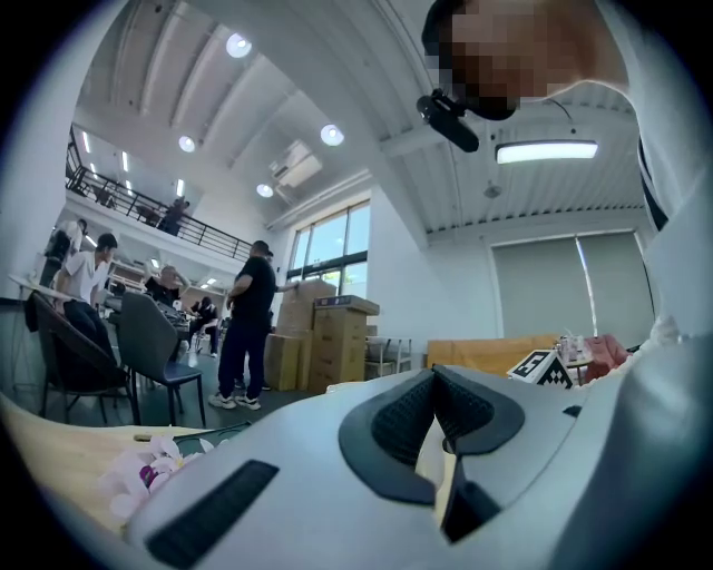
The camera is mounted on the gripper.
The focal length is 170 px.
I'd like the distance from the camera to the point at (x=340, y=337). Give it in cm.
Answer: Around 177.2 centimetres.
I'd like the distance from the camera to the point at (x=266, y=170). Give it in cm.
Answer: Around 463.8 centimetres.
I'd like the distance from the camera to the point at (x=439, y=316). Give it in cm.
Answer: Around 253.9 centimetres.
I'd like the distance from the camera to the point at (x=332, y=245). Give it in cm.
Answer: Around 450.8 centimetres.
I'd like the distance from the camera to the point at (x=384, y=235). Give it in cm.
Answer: Around 345.1 centimetres.
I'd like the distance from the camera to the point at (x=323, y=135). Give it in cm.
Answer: Around 294.1 centimetres.
